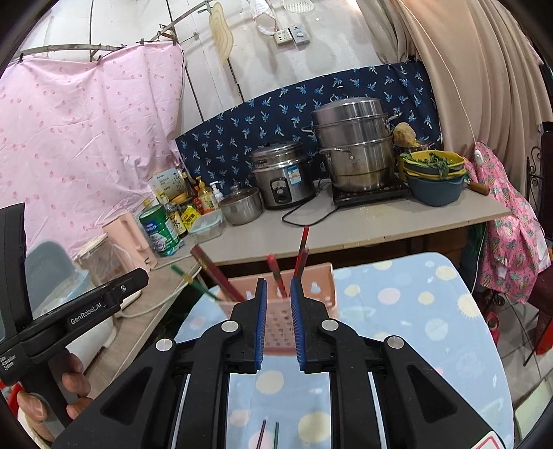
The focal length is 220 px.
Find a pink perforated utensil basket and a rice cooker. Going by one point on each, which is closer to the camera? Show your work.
Pink perforated utensil basket: at (317, 279), depth: about 33.2 cm
Rice cooker: at (281, 169), depth: about 80.9 cm
Comparison: 33.2 < 80.9
Answer: pink perforated utensil basket
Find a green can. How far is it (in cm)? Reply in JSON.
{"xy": [158, 225], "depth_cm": 78.9}
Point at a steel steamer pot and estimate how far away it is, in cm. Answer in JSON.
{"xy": [352, 128], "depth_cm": 59.5}
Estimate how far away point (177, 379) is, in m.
0.056
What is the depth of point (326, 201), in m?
0.843
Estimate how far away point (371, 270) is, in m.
0.471
